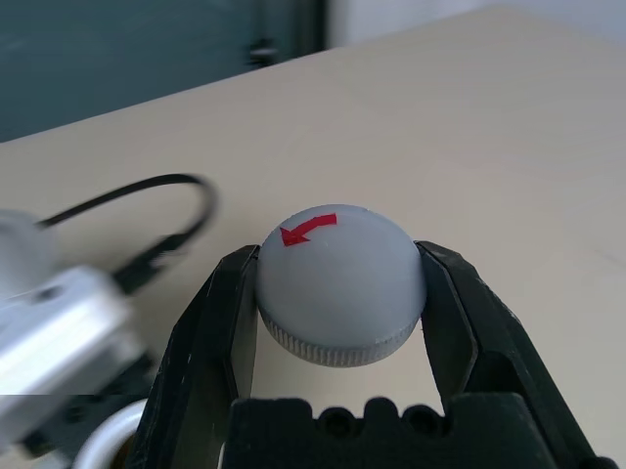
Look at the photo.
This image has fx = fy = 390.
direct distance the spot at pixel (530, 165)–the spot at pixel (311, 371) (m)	0.415
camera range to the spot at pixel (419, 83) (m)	0.700
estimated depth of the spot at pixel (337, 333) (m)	0.100
